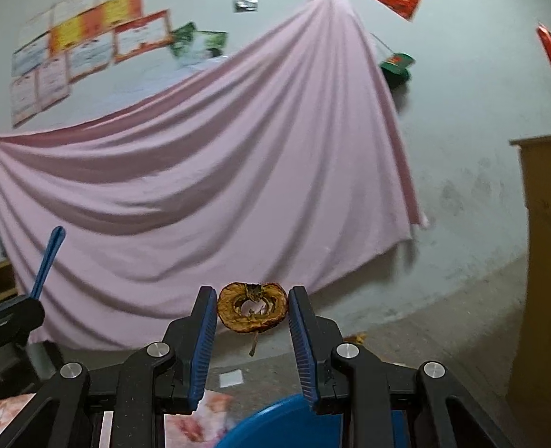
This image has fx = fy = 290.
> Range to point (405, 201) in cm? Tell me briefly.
Depth: 106.2 cm.
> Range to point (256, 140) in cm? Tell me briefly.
Depth: 104.1 cm.
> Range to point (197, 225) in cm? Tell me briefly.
Depth: 104.9 cm.
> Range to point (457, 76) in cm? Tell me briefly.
Depth: 113.1 cm.
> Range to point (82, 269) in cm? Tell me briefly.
Depth: 96.3 cm.
